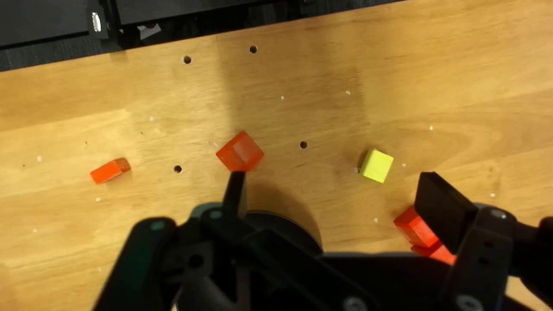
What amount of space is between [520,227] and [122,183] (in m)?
0.39

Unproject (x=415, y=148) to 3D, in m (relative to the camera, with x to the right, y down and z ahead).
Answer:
(0.178, -0.011, 0.410)

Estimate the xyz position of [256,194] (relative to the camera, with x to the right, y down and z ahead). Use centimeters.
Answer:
(-2.7, 4.7, 40.0)

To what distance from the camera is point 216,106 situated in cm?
38.7

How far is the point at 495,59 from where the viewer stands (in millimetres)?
408

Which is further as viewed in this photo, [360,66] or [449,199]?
[360,66]

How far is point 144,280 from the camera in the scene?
83 mm

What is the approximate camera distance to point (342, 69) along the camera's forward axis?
0.39m

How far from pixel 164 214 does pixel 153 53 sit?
195mm

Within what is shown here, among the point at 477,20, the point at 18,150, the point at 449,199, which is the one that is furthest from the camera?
the point at 477,20

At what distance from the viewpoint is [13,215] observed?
0.38 meters

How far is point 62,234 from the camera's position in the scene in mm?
388

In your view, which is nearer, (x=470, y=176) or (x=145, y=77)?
(x=145, y=77)

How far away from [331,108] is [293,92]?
0.05 metres

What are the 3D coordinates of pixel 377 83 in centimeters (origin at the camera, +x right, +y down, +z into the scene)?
(12.6, -9.3, 39.9)

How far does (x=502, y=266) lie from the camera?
0.08 metres

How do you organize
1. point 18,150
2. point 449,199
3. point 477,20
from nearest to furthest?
point 449,199 < point 18,150 < point 477,20

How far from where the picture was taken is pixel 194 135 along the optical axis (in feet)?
1.27

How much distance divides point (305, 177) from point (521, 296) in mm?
347

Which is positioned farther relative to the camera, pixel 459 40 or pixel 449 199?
pixel 459 40

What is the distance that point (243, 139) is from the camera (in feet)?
1.22

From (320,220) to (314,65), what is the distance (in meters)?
0.20

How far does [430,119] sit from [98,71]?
1.352ft
